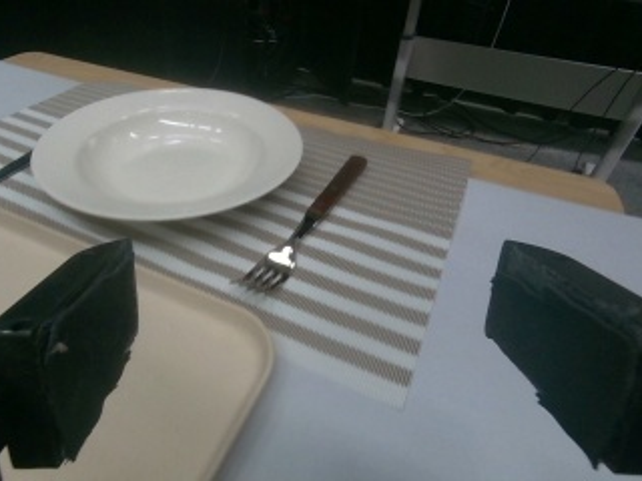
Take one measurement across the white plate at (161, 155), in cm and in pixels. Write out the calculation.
Actual span ≈ 20.7 cm
Edge pixels: (33, 154), (299, 154)
Apparent span = 299 - 33 = 266 px
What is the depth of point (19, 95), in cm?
49.9
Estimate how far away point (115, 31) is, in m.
1.373
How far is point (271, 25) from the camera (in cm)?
190.7
